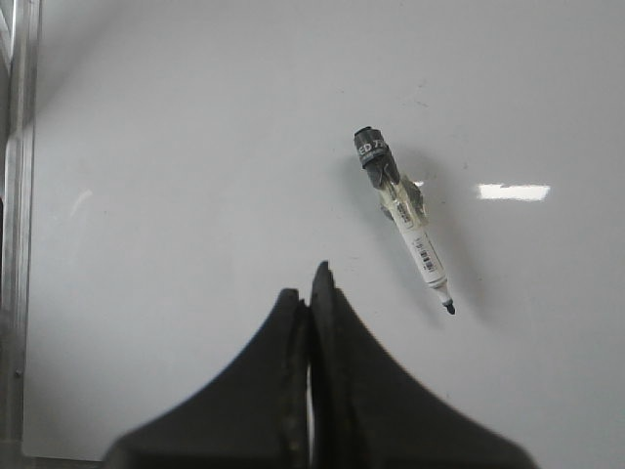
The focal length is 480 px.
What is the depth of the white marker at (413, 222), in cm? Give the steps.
Physical span ≈ 11.7 cm
Opposite edges: (360, 129), (446, 278)
Span in the image = sqrt((446 - 360)^2 + (278 - 129)^2) = 172 px
Distance = focal length * physical span / span in the image = 480 * 11.7 / 172 = 32.7 cm
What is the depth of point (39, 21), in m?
0.375
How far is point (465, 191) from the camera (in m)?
0.345
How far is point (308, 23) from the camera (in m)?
0.361
